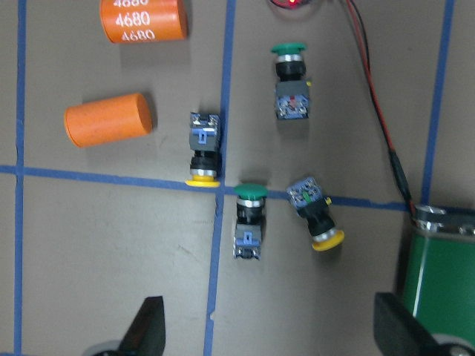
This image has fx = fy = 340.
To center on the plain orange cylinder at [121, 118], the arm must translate left.
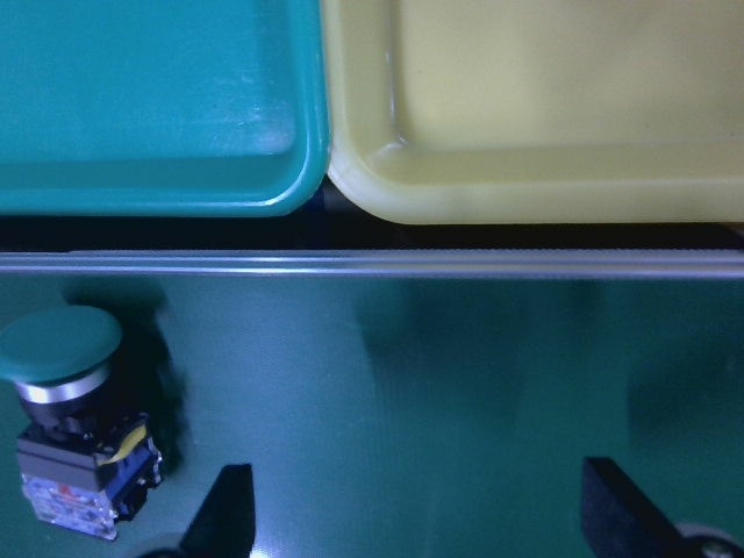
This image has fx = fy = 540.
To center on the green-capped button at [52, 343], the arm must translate left.
